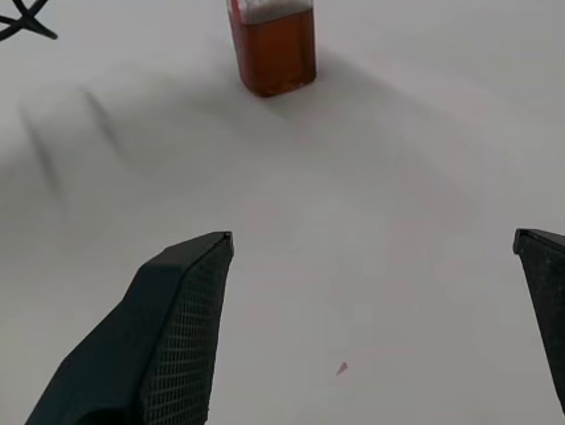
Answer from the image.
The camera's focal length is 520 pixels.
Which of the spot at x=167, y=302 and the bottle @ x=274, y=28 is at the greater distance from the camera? bottle @ x=274, y=28
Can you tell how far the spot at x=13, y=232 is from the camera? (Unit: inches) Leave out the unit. 12
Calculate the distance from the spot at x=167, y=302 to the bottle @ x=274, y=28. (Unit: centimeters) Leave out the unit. 32
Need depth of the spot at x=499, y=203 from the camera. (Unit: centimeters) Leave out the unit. 28
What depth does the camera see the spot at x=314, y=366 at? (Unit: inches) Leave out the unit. 8
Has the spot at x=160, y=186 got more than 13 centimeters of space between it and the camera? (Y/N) Y
